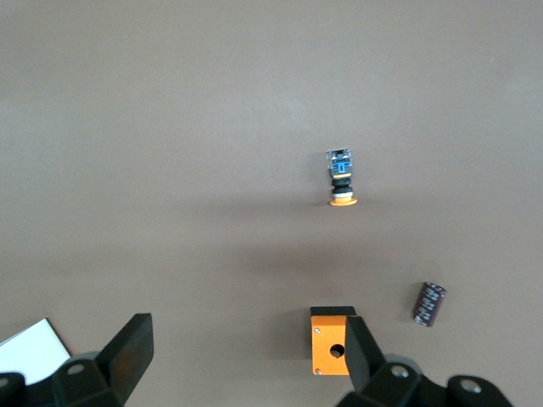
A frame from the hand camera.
Query: Where in the image can you see the small dark cylinder?
Result: (430, 304)
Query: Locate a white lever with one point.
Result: I'd need a view that shows the white lever, and this one doesn't.
